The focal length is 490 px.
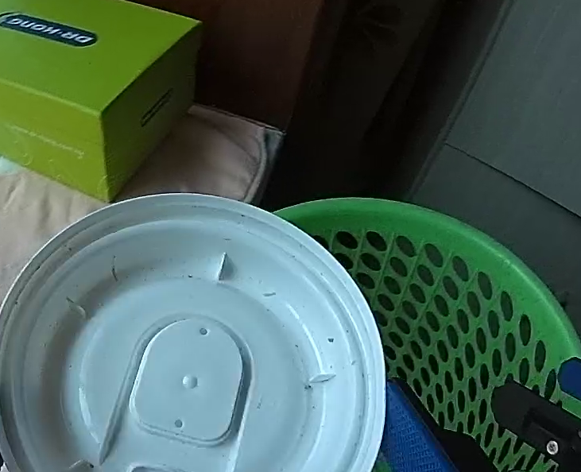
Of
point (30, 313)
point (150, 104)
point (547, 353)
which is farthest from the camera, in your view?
point (150, 104)

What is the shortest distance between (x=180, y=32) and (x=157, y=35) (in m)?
0.02

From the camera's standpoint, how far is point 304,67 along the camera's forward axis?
1.316 ft

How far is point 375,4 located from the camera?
25.12 inches

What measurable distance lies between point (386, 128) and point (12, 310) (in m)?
0.76

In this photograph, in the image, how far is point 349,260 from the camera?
1.230 ft

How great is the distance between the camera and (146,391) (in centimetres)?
10.8

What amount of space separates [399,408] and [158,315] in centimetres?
6.3

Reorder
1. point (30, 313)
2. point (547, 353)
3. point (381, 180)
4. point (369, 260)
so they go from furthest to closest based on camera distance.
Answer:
1. point (381, 180)
2. point (369, 260)
3. point (547, 353)
4. point (30, 313)

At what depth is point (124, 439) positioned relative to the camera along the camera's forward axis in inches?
4.00

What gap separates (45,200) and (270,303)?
26.6 centimetres

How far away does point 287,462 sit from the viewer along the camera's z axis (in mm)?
106

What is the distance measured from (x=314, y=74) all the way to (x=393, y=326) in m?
0.23

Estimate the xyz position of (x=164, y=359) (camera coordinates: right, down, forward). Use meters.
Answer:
(-0.030, 0.030, 0.112)

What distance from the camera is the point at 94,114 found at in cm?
27.1

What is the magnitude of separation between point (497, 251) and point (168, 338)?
287 mm

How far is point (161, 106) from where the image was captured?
0.36 m

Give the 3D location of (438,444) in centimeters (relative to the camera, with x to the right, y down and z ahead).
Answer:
(3.1, 4.1, 9.0)

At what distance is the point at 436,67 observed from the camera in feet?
2.26

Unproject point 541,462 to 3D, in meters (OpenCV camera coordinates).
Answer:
(0.170, 0.140, 0.262)

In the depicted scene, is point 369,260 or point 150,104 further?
point 369,260

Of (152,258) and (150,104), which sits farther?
(150,104)
